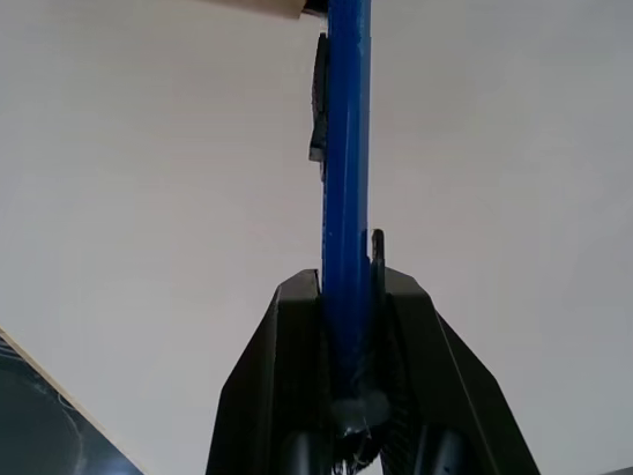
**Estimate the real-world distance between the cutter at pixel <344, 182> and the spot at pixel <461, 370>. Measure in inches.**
1.4 in

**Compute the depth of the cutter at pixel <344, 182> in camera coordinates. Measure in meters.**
0.077 m

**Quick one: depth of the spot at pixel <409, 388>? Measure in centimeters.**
6.2 cm

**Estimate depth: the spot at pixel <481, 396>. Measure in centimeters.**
6.4 cm

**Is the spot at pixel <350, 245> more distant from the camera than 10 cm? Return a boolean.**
false

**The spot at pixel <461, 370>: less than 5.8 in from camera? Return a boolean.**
true

